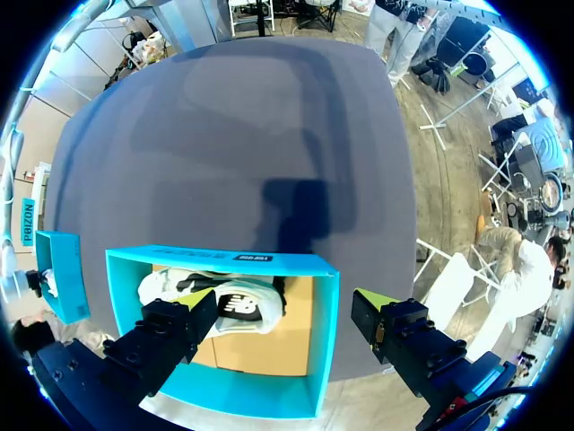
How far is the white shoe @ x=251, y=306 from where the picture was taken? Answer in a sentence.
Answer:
The white shoe @ x=251, y=306 lies at roughly 29.1cm from the camera.
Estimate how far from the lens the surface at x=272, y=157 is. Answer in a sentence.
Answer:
The depth of the surface at x=272, y=157 is 36.3cm.
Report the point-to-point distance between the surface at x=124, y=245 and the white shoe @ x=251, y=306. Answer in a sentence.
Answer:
distance from the surface at x=124, y=245 to the white shoe @ x=251, y=306 is roughly 36.8cm
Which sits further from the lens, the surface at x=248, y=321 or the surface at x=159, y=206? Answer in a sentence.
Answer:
Looking at the surface at x=159, y=206 and the surface at x=248, y=321, the one further back is the surface at x=159, y=206.
